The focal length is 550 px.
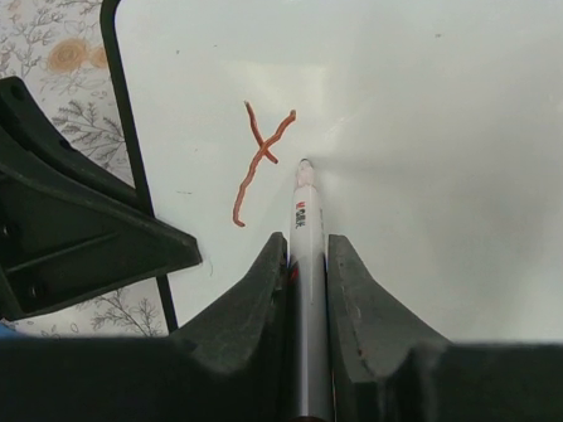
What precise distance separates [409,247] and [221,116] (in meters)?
0.093

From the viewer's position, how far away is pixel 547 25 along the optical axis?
0.540ft

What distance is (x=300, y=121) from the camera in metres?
0.206

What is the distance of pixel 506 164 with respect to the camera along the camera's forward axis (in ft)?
0.629

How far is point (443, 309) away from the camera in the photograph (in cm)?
23.3

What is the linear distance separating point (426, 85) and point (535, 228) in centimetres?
6.9

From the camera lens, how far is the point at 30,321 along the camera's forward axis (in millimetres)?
373

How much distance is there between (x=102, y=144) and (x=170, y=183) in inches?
8.45

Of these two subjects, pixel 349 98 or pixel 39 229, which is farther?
pixel 39 229

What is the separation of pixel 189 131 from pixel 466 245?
0.392 ft

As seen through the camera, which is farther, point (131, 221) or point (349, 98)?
point (131, 221)

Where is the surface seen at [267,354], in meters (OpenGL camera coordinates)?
(-0.002, -0.021, -0.080)

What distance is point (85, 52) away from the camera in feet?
1.566

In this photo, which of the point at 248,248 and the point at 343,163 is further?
the point at 248,248

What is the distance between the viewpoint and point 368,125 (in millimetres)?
200

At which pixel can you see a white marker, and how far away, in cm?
(305, 213), 16.2 cm

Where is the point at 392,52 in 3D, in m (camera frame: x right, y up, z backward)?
(0.038, 0.055, -0.184)

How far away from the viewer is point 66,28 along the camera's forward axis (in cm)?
49.9
